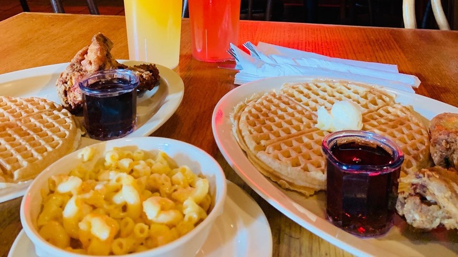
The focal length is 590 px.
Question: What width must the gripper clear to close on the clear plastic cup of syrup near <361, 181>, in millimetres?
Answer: 50 millimetres

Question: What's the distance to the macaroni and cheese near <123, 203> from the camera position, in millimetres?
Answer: 392 millimetres

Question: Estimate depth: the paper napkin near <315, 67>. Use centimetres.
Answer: 67.3 centimetres

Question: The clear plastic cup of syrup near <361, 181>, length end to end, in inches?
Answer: 2.9 inches

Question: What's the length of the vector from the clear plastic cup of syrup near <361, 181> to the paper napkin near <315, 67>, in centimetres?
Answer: 28.1 centimetres

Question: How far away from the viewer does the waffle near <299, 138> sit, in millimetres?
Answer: 524 millimetres

